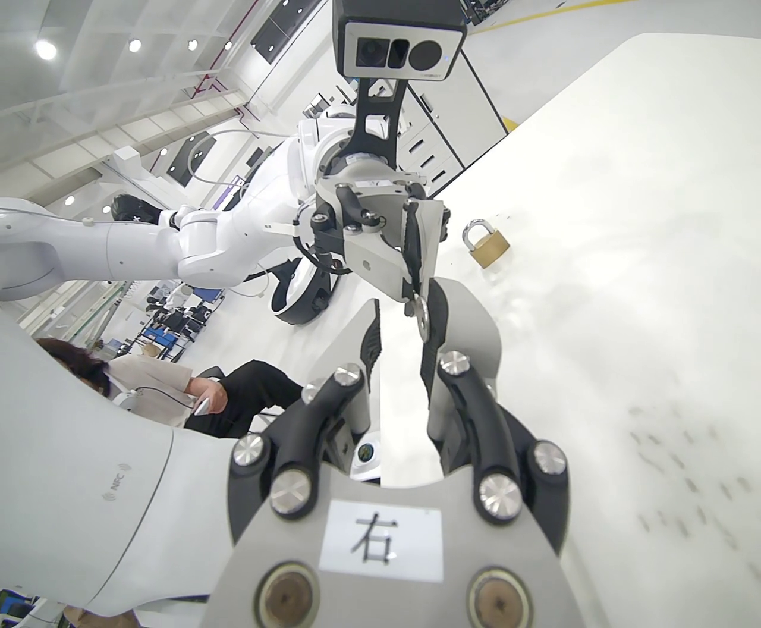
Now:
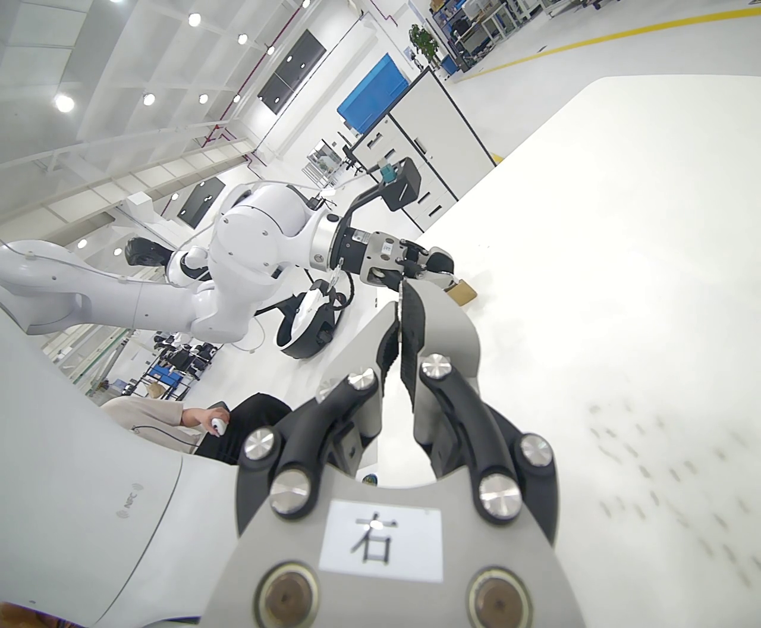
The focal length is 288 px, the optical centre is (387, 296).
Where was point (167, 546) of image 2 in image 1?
[158, 529]
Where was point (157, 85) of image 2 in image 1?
[144, 30]
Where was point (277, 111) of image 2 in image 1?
[271, 60]
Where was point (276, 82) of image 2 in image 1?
[271, 29]
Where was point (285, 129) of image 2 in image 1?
[280, 80]
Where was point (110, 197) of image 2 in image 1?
[97, 152]
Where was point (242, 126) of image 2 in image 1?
[233, 76]
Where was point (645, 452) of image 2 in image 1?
[694, 463]
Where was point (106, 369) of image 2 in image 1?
[100, 329]
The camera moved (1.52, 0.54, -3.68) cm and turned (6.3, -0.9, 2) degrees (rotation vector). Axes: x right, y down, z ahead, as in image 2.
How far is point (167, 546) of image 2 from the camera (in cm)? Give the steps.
Same point in image 1: (158, 529)
Lens distortion: too large to triangulate
Depth ≈ 27.7 cm
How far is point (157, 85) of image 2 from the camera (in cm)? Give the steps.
Same point in image 1: (144, 30)
Lens distortion: too large to triangulate
Depth ≈ 362.1 cm
